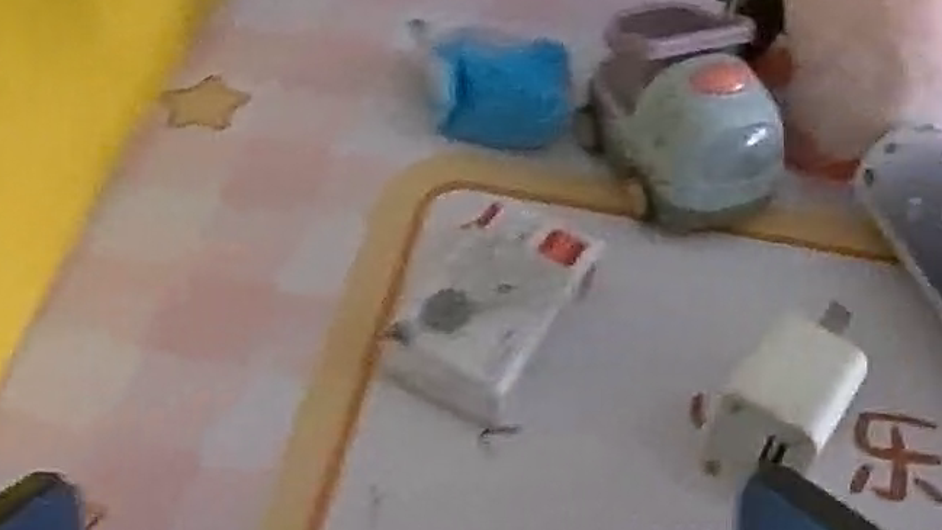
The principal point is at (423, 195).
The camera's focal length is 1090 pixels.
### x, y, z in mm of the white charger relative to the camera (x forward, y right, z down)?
[217, 77, 39]

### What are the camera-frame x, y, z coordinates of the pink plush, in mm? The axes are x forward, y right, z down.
[257, 136, -56]

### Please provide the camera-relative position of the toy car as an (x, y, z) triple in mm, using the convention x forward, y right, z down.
[271, 68, -25]

